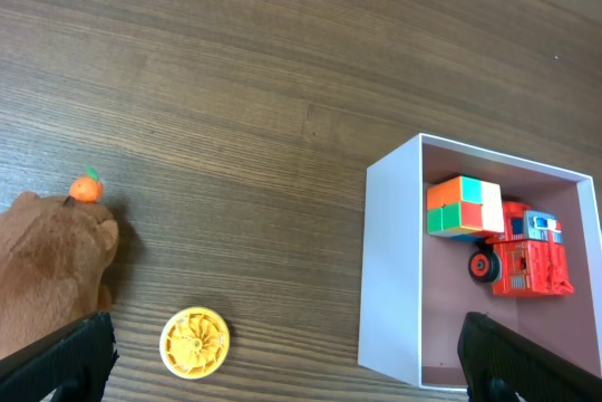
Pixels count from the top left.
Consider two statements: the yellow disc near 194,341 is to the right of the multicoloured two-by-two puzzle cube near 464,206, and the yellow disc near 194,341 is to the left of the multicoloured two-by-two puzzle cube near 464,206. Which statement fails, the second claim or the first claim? The first claim
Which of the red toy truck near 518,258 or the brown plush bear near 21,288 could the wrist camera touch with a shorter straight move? The brown plush bear
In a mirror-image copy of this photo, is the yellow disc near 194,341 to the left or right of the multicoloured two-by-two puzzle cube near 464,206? Right
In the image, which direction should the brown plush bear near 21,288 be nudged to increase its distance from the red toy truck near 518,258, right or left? Left
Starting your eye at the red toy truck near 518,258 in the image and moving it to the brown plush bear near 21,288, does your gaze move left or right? Left
